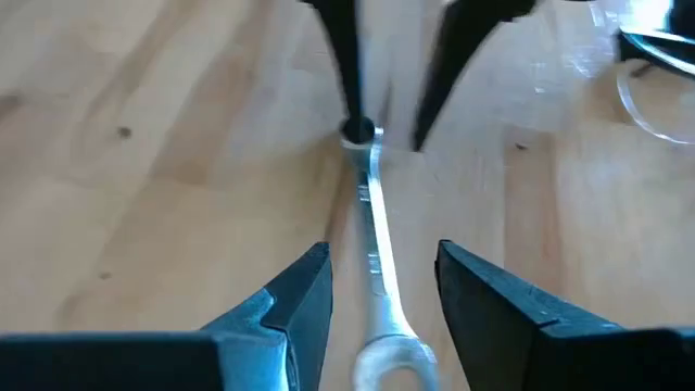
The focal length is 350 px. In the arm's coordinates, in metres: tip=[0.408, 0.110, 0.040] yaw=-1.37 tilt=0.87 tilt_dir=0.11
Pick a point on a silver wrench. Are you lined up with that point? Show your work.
Silver wrench: at (394, 351)
Where the gripper would land if lowered straight down: (366, 295)
Offset right in the picture ≈ 0.012 m
Offset up in the picture ≈ -0.023 m
Picture right, in the arm's axes = (cos(yaw), sin(yaw)) = (cos(-1.37), sin(-1.37)) = (0.199, -0.980)
Picture up, in the arm's axes = (-sin(yaw), cos(yaw)) = (0.980, 0.199)
Move = offset right × picture right + offset up × picture up = 0.012 × (0.199, -0.980) + (-0.023) × (0.980, 0.199) = (-0.020, -0.016) m
Goal = tip + move = (0.408, 0.110) + (-0.020, -0.016) = (0.388, 0.094) m
Length of the move = √((-0.020)² + (-0.016)²) = 0.026 m
Lined up (within 0.02 m)? 0.026 ≥ 0.02, so no
